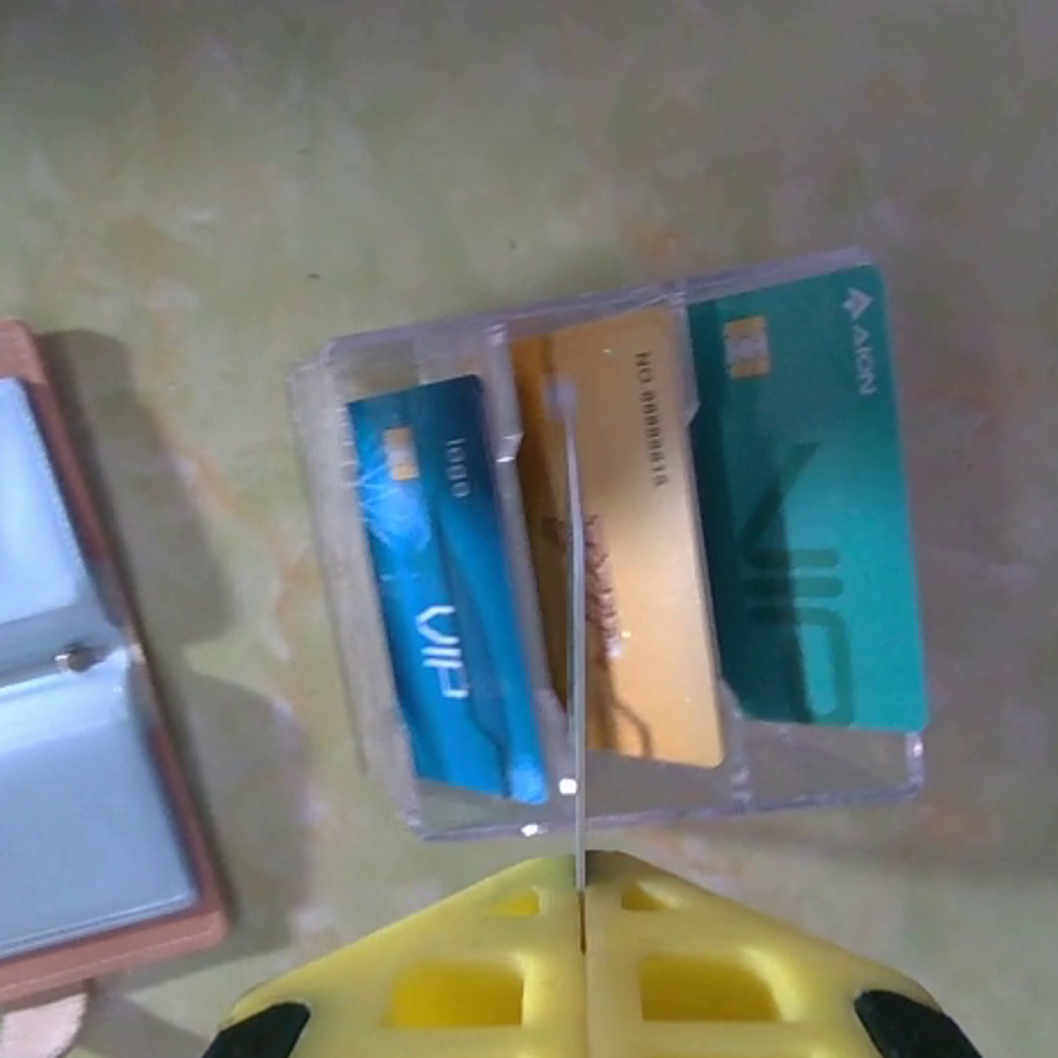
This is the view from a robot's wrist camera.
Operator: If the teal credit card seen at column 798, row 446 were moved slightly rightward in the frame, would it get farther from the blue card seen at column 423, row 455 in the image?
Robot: yes
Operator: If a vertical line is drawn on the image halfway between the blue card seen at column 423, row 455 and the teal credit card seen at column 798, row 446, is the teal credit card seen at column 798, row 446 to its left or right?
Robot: right
